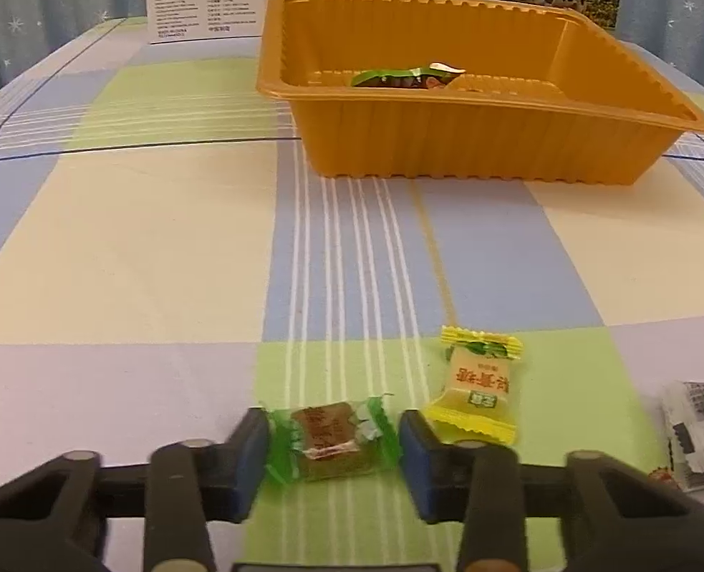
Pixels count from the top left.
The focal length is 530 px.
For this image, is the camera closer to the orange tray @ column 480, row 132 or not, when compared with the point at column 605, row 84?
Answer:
Yes
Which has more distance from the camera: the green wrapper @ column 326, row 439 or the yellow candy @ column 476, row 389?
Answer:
The yellow candy
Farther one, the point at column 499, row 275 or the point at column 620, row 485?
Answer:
The point at column 499, row 275
